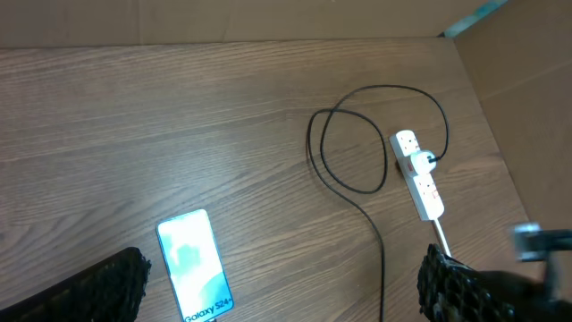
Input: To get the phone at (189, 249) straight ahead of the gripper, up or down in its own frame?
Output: You'd move down.
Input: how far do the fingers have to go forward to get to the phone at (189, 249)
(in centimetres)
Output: About 26.5 centimetres, forward only.
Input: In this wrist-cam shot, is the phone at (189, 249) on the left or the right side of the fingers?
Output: For the phone at (189, 249), it's left.
